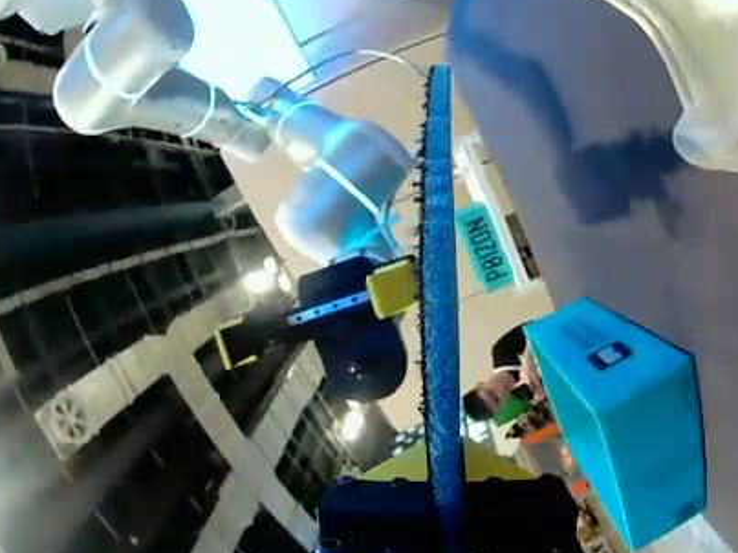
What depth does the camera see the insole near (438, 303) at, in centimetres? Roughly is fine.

8 cm

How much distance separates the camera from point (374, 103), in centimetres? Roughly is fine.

200 cm

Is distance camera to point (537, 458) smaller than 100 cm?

Nope

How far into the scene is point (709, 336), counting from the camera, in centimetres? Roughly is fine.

27 cm

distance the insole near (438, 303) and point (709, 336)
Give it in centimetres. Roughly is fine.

38 cm

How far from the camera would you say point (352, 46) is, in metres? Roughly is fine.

1.93 m

